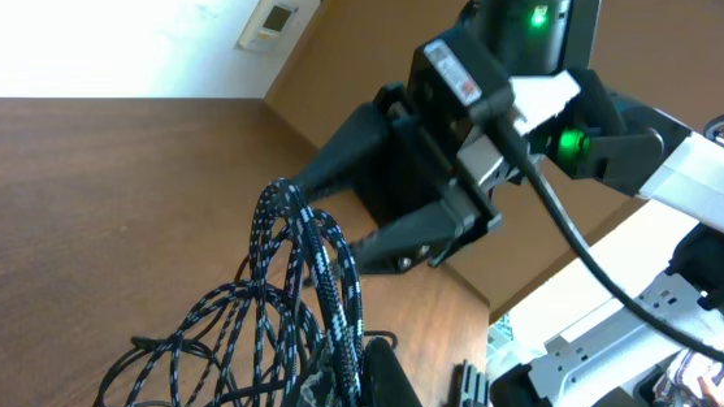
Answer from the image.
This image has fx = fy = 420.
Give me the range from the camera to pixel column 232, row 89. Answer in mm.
987 mm.
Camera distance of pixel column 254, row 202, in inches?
29.0 in.
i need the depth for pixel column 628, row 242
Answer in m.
1.874 m.
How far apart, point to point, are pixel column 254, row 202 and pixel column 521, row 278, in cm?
67.9 cm.
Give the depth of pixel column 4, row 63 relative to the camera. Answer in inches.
20.5 in.
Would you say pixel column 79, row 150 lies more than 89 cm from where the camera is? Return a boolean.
False
